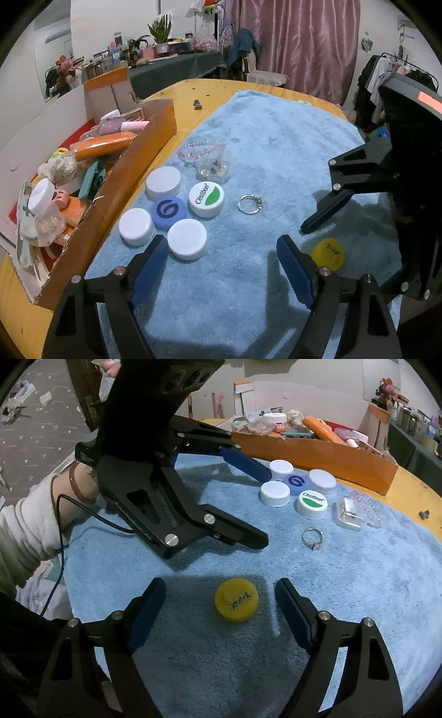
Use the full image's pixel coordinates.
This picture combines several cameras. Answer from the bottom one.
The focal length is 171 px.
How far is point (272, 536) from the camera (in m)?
0.14
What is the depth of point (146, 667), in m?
0.09
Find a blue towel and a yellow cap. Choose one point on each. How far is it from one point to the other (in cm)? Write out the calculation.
Blue towel: pixel (359, 593), depth ~ 9.4 cm
Yellow cap: pixel (236, 604), depth ~ 10.3 cm
Difference across the image ~ 9.9 cm
Depth difference = 10.3 - 9.4 = 0.9 cm
Total distance = sqrt(difference across the image**2 + depth difference**2) = sqrt(9.9**2 + 0.9**2) = 9.9 cm
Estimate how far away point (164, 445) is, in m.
0.10
